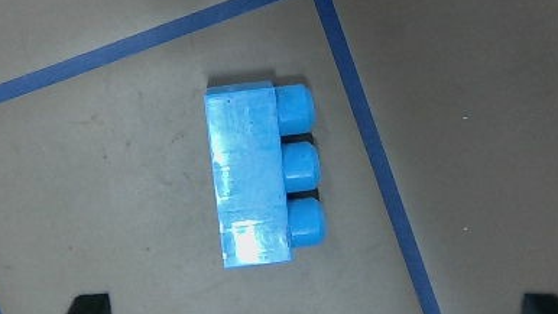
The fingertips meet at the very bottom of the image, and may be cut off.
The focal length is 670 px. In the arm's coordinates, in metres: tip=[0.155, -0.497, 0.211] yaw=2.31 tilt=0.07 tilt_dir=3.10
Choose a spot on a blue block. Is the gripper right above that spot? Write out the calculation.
Blue block: pixel (256, 170)
Spot straight below the gripper: (277, 150)
Offset right in the picture: about -0.011 m
Offset up in the picture: about -0.010 m
Picture right, in the arm's axes = (cos(yaw), sin(yaw)) = (cos(2.31), sin(2.31)) = (-0.674, 0.739)
Picture up, in the arm's axes = (-sin(yaw), cos(yaw)) = (-0.739, -0.674)
Move = offset right * picture right + offset up * picture up = -0.011 * (-0.674, 0.739) + (-0.010) * (-0.739, -0.674) = (0.015, -0.001) m
New position = tip + move = (0.155, -0.497) + (0.015, -0.001) = (0.170, -0.498) m
Length of the move = sqrt(0.015^2 + (-0.001)^2) = 0.015 m
Lined up (within 0.02 m)? 0.015 < 0.02, so yes
